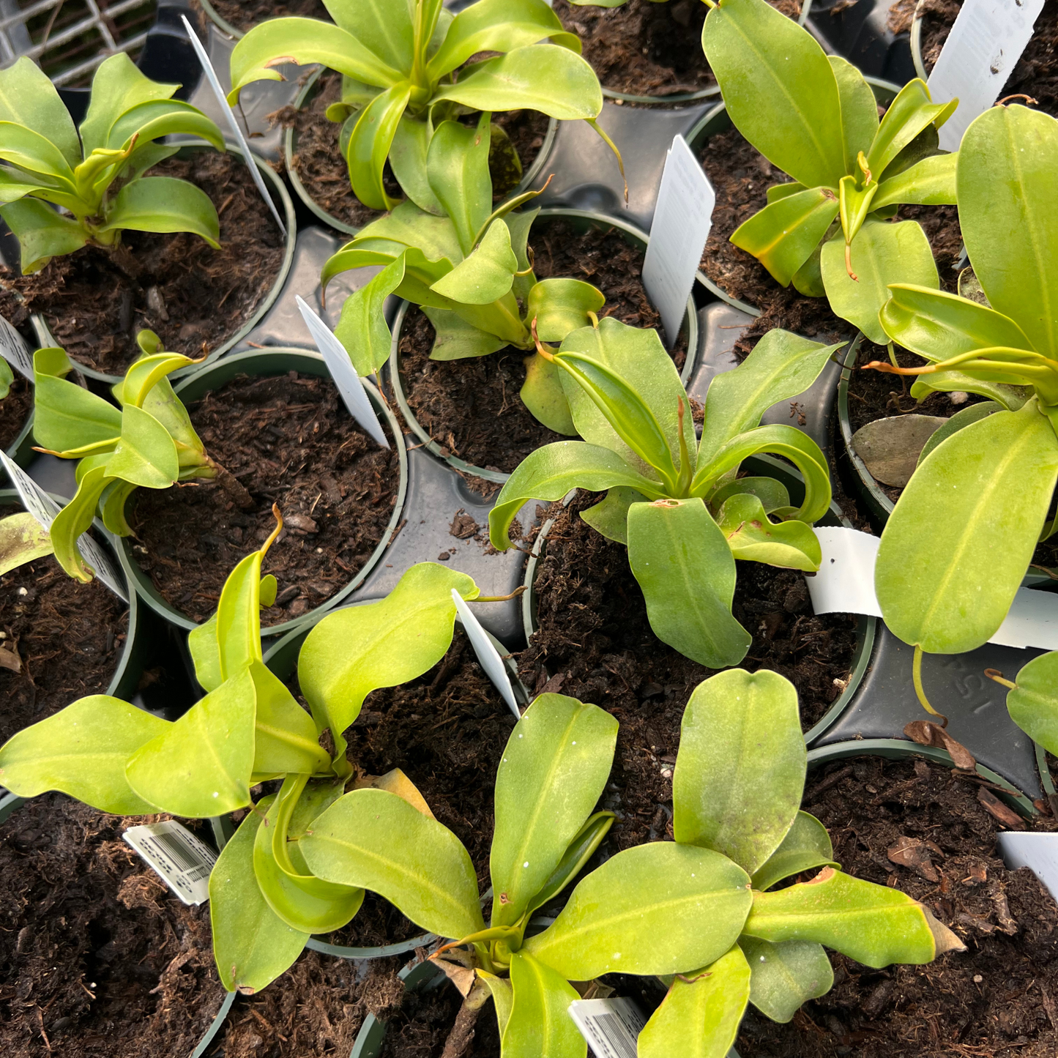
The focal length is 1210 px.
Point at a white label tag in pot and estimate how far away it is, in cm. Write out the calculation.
Location: (233, 121)
Endpoints: (182, 15), (283, 235)
Apparent size = sqrt((283 - 182)^2 + (235 - 15)^2) = 242 px
True size ≈ 7.8 cm
Depth = focal length * true size / apparent size = 1210 * 7.8 / 242 = 39.0 cm
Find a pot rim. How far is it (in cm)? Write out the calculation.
Location: (400, 325)
Endpoints: (404, 420), (692, 291)
Apparent size = sqrt((692 - 404)^2 + (420 - 291)^2) = 316 px
True size ≈ 10.2 cm
Depth = focal length * true size / apparent size = 1210 * 10.2 / 316 = 39.1 cm
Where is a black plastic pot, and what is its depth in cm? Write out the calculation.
Location: (794, 496)
Endpoints: (537, 537), (877, 630)
Apparent size = sqrt((877 - 537)^2 + (630 - 537)^2) = 352 px
True size ≈ 10.4 cm
Depth = focal length * true size / apparent size = 1210 * 10.4 / 352 = 35.8 cm
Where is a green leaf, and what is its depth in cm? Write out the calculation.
Location: (546, 796)
Endpoints: (499, 925), (578, 703)
Apparent size = sqrt((578 - 499)^2 + (925 - 703)^2) = 236 px
True size ≈ 6.0 cm
Depth = focal length * true size / apparent size = 1210 * 6.0 / 236 = 30.8 cm
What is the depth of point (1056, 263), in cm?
30.3
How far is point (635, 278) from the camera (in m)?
0.41
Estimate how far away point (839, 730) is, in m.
0.34
